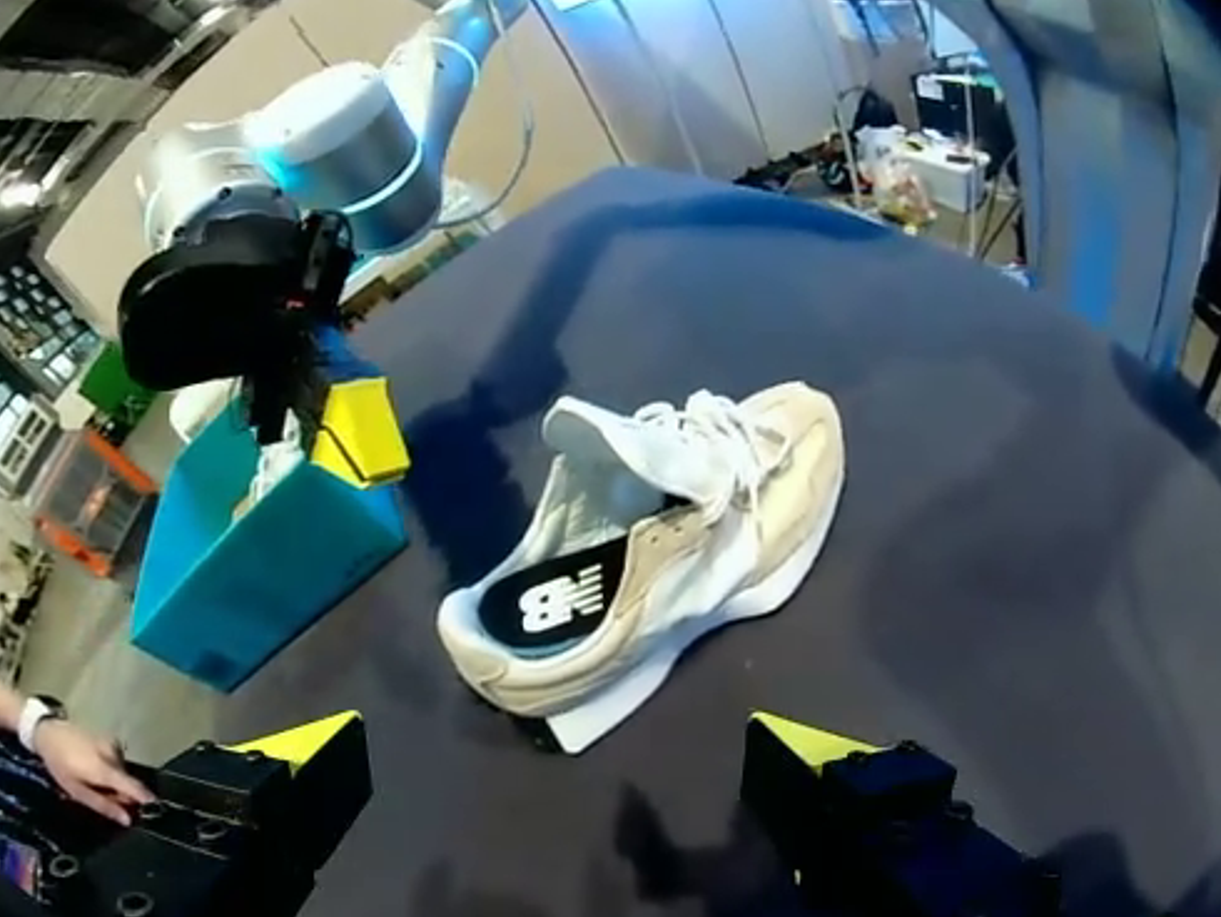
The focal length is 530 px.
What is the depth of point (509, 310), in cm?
68.6
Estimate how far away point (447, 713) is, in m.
0.365
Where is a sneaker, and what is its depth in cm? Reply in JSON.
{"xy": [651, 549], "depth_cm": 24.2}
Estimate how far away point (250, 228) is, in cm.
21.1
